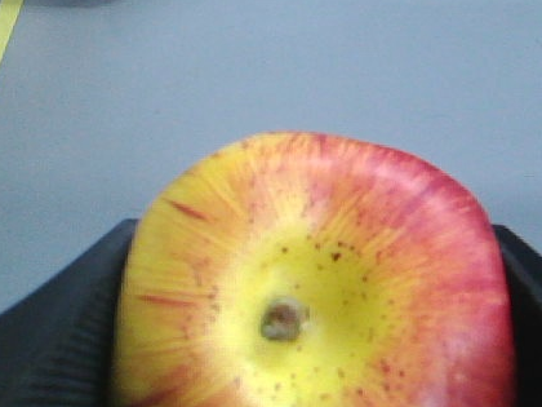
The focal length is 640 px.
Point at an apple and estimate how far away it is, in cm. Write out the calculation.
Location: (312, 291)
Edge pixels: (123, 285), (505, 285)
Size in the image = 505 - 123 = 382 px
Real size ≈ 5.8 cm
Depth = focal length × real size / size in the image = 640 × 5.8 / 382 = 9.7 cm
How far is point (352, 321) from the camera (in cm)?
9.6
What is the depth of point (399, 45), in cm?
159.0
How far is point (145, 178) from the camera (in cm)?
131.3
